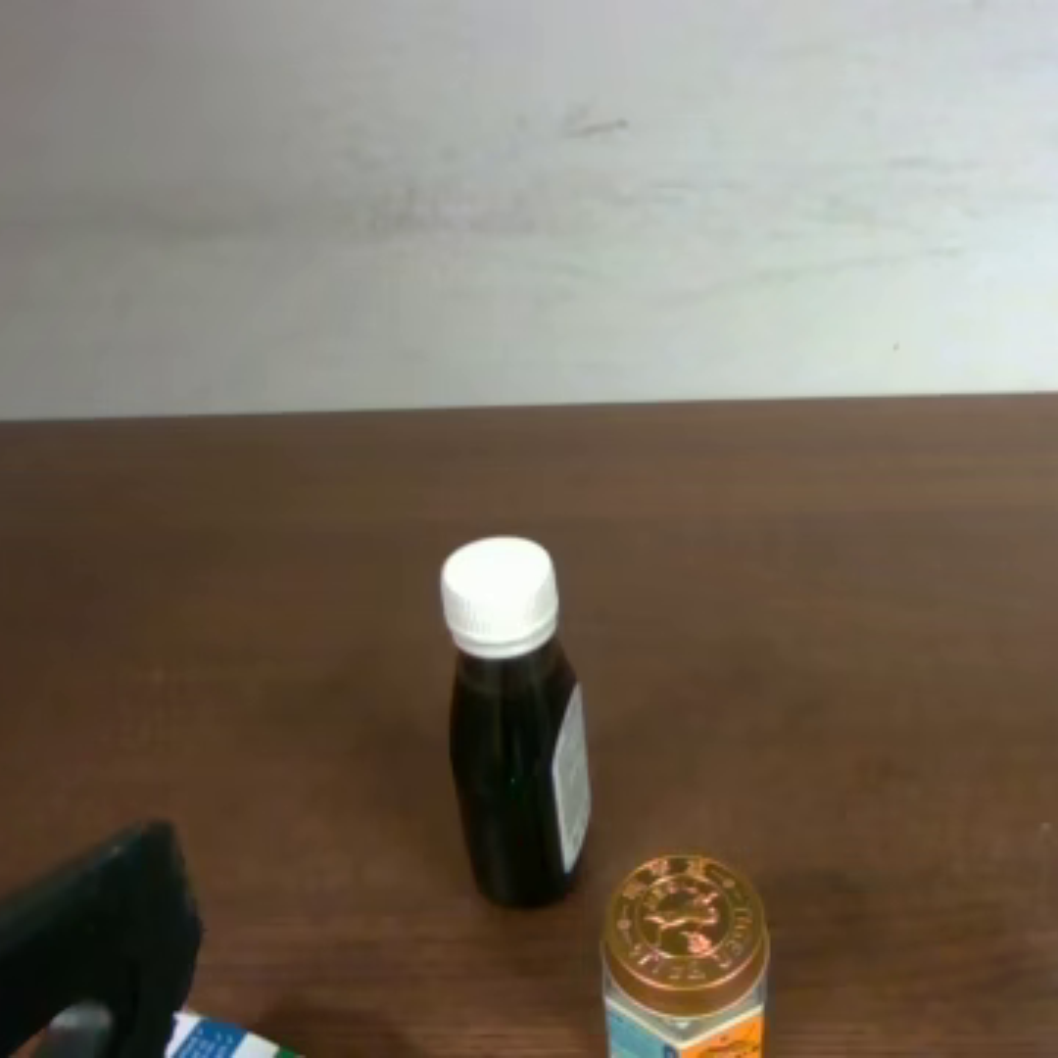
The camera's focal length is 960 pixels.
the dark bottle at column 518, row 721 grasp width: 37 millimetres
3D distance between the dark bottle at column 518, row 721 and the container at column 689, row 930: 70 millimetres
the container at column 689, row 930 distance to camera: 226 millimetres
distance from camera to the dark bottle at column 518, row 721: 258 millimetres
